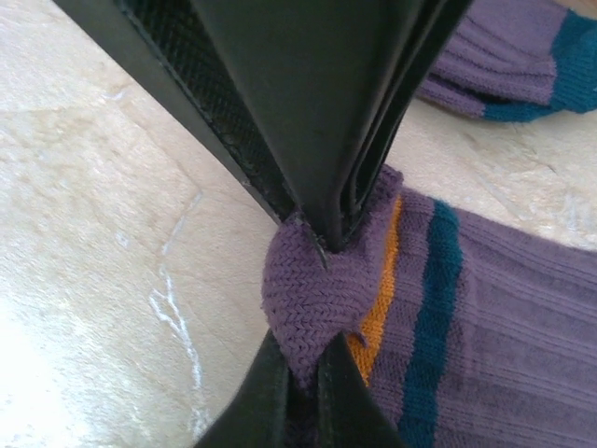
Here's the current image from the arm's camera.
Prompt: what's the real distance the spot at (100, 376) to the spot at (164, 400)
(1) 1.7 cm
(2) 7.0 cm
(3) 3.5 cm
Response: 1

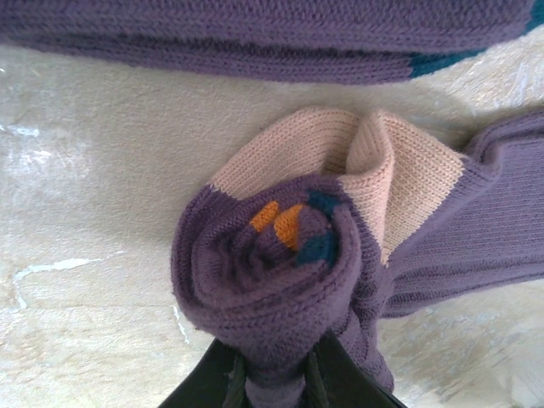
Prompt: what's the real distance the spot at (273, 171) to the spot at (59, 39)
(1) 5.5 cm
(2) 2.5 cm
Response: 1

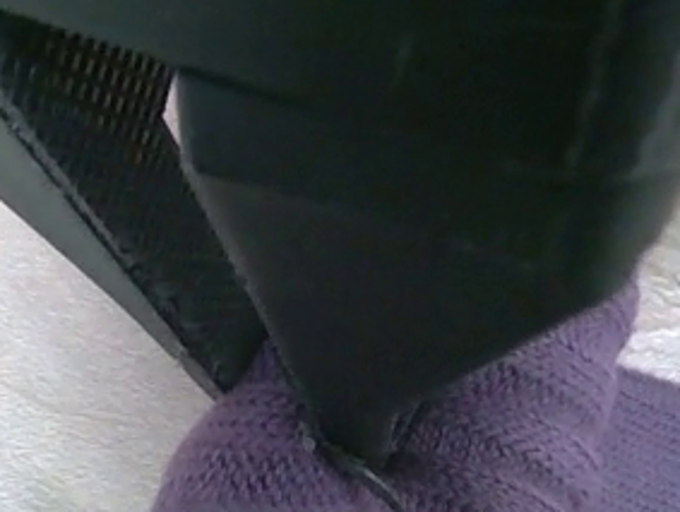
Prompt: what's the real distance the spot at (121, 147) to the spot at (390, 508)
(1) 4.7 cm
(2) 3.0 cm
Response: 1

